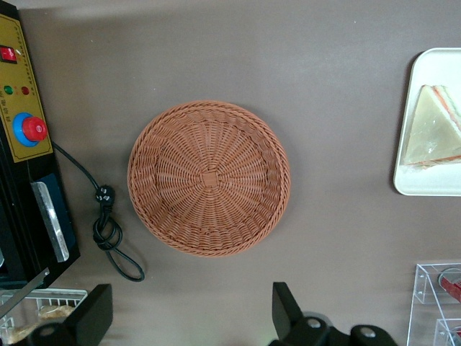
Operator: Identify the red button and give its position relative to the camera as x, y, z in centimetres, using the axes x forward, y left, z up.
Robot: (47.2, 33.2, 7.9)
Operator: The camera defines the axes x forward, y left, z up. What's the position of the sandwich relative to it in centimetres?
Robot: (47.9, -34.5, 8.0)
